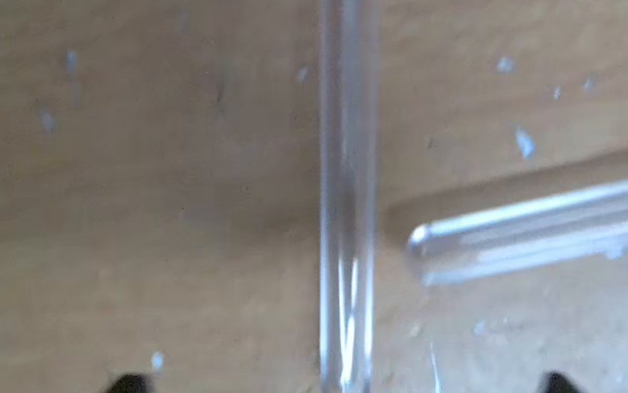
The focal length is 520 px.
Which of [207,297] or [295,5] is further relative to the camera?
[207,297]

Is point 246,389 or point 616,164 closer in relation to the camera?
point 616,164

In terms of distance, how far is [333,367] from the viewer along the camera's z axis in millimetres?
157

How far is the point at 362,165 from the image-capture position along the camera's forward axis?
143 millimetres

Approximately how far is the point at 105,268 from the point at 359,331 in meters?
0.074

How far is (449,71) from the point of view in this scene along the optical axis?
0.136 m

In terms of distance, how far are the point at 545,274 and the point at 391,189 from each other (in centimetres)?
4.8

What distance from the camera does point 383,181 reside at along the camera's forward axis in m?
0.144

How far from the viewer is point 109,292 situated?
0.510 feet

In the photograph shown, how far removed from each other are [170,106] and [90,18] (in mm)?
31

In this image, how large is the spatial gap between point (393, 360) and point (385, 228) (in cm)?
3.6

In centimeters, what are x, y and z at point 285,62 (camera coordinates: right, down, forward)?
(-0.7, -3.4, 13.8)

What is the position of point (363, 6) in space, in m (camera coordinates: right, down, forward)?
(0.014, -0.048, 0.133)

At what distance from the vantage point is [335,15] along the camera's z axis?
134mm

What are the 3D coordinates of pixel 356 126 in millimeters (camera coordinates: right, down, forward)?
(12, -18, 141)

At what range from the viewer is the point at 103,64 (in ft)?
0.462

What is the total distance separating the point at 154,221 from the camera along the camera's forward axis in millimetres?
150

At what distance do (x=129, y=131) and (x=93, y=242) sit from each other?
3.1 centimetres

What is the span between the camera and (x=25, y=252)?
15.4 cm
